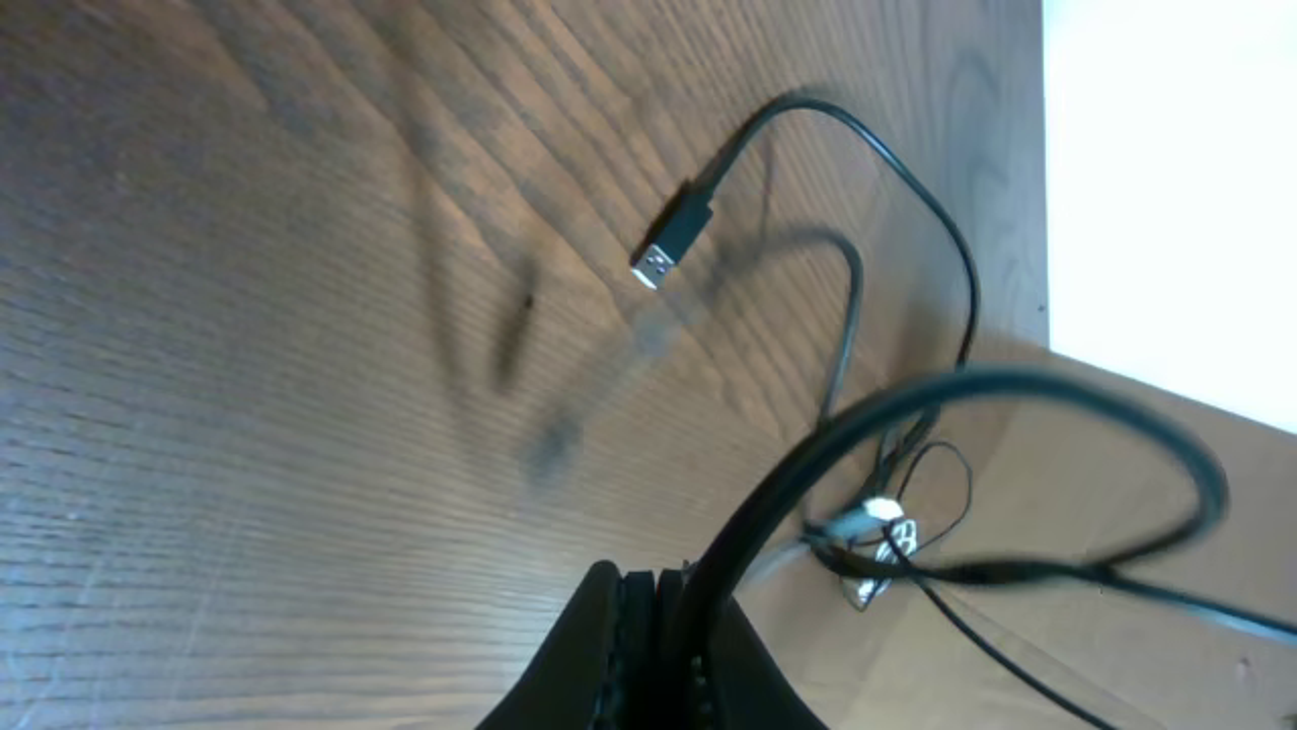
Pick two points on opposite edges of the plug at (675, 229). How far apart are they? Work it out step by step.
Physical size: about 4.3 cm
Edge pixels: (639, 278), (702, 194)
Apparent size = sqrt((702 - 639)^2 + (278 - 194)^2) = 105 px
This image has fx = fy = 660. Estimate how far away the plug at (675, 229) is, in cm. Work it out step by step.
Distance from the camera = focal length * physical size / apparent size = 660 * 4.3 / 105 = 27.0 cm
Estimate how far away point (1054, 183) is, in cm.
63.7
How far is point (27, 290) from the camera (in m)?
0.131
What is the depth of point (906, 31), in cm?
33.7
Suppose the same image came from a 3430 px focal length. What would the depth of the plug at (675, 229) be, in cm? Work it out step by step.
Distance from the camera = focal length * physical size / apparent size = 3430 * 4.3 / 105 = 140.5 cm
